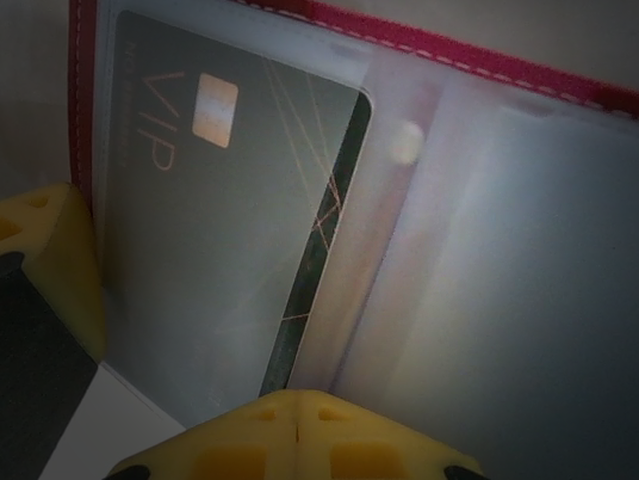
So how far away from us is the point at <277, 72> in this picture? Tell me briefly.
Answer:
About 79 mm from the camera.
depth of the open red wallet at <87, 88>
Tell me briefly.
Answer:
Roughly 103 mm.
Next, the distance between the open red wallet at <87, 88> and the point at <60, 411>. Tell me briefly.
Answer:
Straight line: 71 mm.
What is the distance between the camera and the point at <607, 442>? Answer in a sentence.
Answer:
I'd estimate 74 mm.
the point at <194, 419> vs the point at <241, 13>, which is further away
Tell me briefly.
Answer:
the point at <194, 419>
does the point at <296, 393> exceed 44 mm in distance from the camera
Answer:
Yes
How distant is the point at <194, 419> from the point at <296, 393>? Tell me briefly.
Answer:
roughly 37 mm
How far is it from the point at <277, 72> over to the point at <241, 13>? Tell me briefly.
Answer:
Straight line: 13 mm.
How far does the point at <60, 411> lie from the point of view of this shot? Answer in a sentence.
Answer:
The point at <60, 411> sits about 98 mm away.
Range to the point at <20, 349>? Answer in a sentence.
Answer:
The camera is 83 mm from the point at <20, 349>.
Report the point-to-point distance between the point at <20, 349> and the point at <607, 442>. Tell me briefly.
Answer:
Close to 100 mm.
